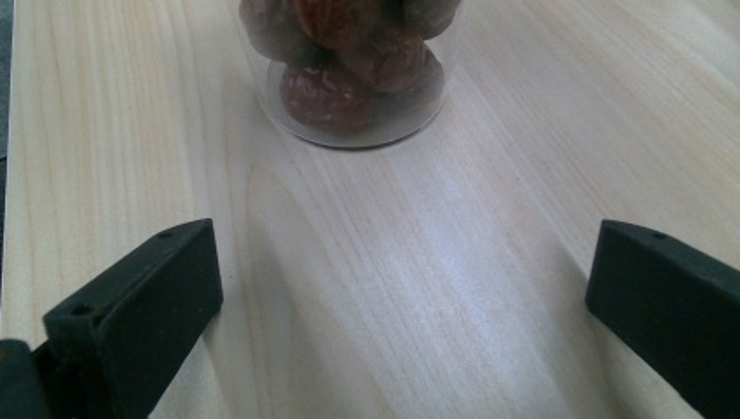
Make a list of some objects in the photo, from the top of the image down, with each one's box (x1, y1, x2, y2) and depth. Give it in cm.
clear plastic cup: [239, 0, 462, 148]; 9.7 cm
brown dried date: [239, 0, 325, 63]; 8.8 cm
brown dried date: [337, 23, 426, 93]; 9.3 cm
brown dried date: [279, 65, 373, 134]; 10.2 cm

